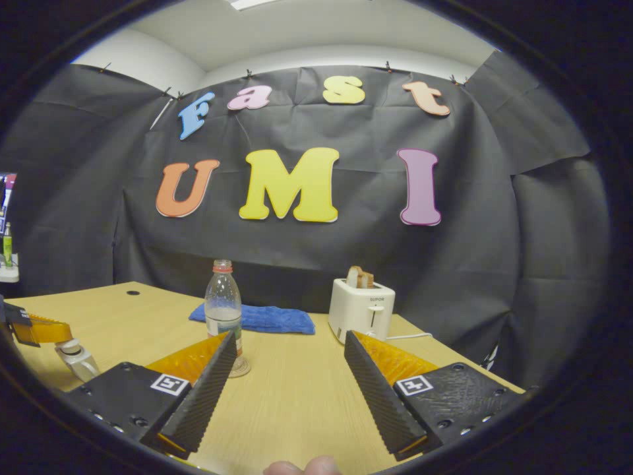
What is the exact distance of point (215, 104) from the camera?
92.8 centimetres

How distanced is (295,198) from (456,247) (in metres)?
0.60

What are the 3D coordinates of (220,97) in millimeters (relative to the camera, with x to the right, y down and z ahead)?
(-562, -1009, 940)

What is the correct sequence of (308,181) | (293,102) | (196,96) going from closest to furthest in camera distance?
(308,181) → (293,102) → (196,96)

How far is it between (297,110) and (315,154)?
33.4cm

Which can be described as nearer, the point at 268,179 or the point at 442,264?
the point at 442,264

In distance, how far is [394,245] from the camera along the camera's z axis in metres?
0.67

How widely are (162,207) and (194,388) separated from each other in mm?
1034

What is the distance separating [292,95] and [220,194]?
0.70 meters

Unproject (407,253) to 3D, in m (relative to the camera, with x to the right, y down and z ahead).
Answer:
(0.306, 0.059, 0.658)

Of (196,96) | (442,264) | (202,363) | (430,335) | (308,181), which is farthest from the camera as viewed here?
(196,96)

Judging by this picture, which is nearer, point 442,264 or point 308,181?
point 442,264

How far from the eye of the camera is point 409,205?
657mm

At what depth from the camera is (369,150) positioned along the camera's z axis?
0.73 m

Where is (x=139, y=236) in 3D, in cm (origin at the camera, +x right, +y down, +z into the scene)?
(-88.4, -1.3, 78.9)

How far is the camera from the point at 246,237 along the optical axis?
732 millimetres

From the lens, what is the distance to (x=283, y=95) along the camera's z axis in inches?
34.01

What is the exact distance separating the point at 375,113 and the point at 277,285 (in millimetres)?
922

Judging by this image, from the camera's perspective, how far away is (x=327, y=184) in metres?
0.73

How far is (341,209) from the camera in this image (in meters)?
0.71

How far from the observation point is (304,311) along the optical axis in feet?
2.33

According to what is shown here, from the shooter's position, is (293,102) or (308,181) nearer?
(308,181)

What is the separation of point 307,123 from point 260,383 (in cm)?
100.7
